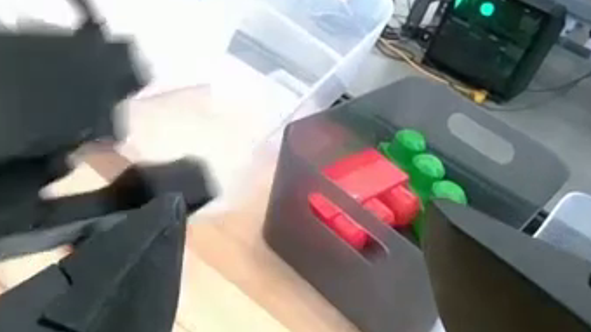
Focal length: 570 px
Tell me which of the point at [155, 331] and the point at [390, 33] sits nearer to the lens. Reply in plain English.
The point at [155, 331] is nearer.
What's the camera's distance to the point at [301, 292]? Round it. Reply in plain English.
Approximately 0.36 meters.
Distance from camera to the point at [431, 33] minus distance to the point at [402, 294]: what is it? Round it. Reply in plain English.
2.60 meters farther.
